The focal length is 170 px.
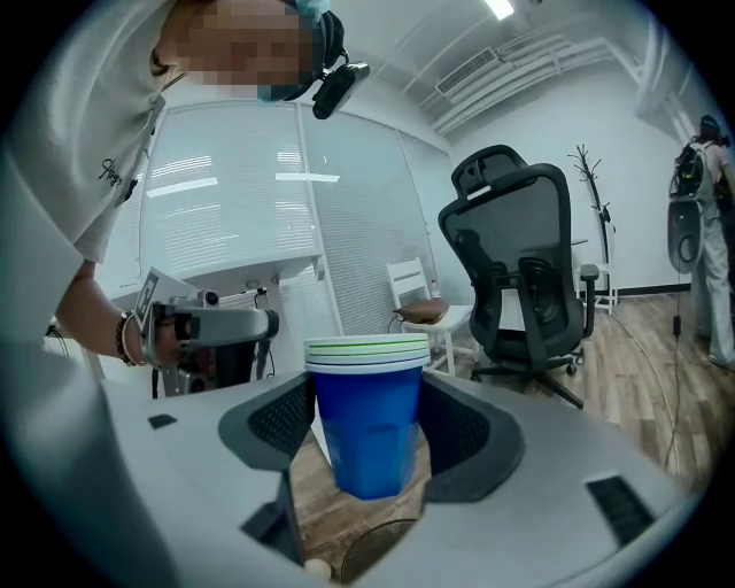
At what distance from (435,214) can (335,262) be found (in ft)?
4.304

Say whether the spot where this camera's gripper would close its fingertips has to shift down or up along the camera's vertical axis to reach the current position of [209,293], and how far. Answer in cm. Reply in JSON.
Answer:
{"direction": "up", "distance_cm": 4.7}

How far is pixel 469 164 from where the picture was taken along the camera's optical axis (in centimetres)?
48.9

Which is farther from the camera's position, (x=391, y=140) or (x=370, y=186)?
(x=391, y=140)

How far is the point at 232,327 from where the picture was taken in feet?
0.404

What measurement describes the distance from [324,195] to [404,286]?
879 millimetres

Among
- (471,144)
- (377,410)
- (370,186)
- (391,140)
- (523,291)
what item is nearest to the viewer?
(377,410)

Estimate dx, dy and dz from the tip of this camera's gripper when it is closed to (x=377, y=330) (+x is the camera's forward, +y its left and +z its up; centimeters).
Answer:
(114.6, -8.8, -25.3)

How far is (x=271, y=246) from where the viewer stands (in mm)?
921

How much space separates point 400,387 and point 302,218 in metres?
1.147

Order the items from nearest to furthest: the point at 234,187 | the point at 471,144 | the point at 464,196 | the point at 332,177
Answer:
the point at 464,196, the point at 234,187, the point at 332,177, the point at 471,144

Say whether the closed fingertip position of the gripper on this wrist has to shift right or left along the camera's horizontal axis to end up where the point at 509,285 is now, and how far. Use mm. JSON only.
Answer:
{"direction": "right", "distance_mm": 509}

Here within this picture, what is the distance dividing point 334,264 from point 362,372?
3.535 ft

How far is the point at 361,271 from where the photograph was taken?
1.206 meters

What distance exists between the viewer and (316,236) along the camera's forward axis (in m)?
1.048

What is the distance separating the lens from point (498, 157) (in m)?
0.422

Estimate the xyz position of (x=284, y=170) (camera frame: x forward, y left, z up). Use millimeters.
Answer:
(957, 546, 788)

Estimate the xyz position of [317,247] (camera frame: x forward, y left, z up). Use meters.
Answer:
(1.053, 0.308, 0.261)

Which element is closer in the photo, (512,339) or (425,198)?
(512,339)

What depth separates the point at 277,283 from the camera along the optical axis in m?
0.606

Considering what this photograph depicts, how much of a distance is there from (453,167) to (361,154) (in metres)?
1.752

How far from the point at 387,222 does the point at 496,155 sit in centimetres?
98.3

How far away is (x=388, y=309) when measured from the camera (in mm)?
1313

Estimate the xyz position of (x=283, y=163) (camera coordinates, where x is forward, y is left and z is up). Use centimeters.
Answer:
(95.2, 56.2, 84.6)

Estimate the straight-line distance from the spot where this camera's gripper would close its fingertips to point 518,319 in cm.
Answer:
67.4

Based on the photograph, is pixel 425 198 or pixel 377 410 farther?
pixel 425 198

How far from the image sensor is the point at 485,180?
1.430ft
